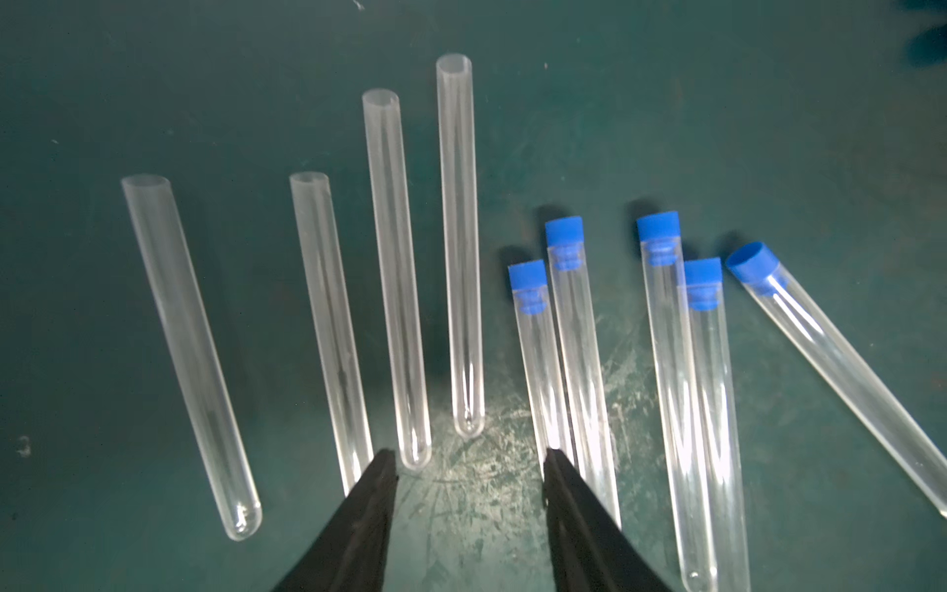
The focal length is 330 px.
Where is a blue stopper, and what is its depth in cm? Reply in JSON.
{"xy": [702, 272], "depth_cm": 13.9}
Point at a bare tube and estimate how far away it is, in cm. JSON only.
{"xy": [307, 183], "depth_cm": 14.1}
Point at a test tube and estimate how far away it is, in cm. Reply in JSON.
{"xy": [149, 196], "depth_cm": 14.1}
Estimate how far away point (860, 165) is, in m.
0.144
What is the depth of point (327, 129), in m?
0.141
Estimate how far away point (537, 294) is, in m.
0.141
